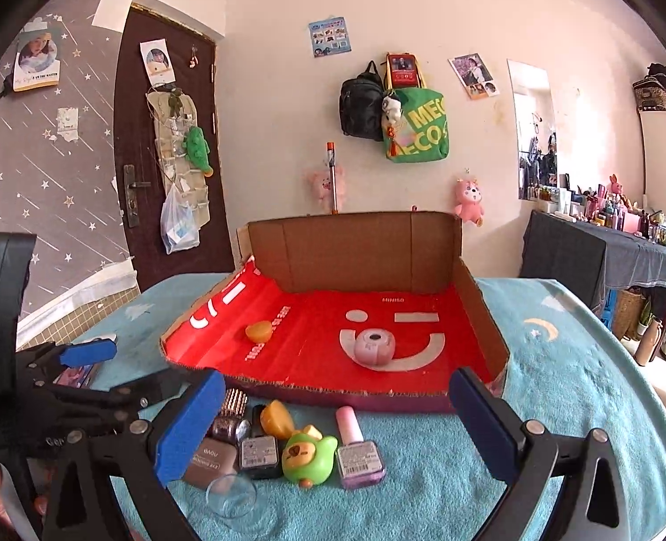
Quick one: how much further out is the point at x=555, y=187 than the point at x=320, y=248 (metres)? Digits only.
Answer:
0.695
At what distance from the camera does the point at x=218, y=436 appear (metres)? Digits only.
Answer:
0.190
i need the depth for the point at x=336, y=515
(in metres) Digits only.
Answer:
0.133
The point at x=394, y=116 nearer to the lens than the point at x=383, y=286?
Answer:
No
